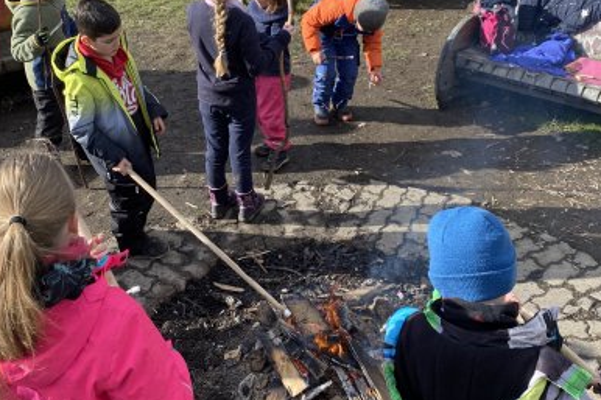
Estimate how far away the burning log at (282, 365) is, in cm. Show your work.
Endpoints: (262, 335), (301, 394)
Physical size ≈ 38.8 cm
Size in pixels = √((301 - 262)² + (394 - 335)²) = 71 px
Focal length ≈ 760 px
Distance from the camera = focal length · physical size / size in pixels = 760 · 38.8 / 71 = 415.3 cm
